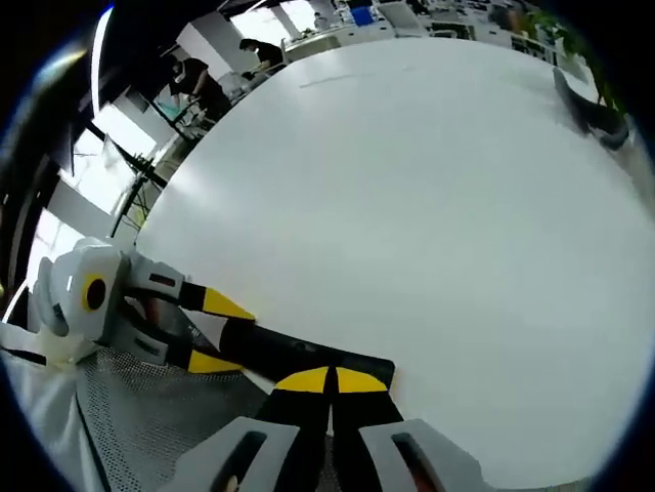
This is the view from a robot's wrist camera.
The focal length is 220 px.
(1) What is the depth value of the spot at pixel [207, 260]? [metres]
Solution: 0.260 m
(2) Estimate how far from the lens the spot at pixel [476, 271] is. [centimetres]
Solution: 13.1 cm
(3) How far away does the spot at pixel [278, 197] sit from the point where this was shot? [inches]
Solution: 9.8 in
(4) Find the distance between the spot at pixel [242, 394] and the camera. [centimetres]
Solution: 15.2 cm
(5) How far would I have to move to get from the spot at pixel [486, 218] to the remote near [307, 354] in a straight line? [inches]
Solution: 6.9 in
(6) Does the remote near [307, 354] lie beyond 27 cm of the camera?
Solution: no
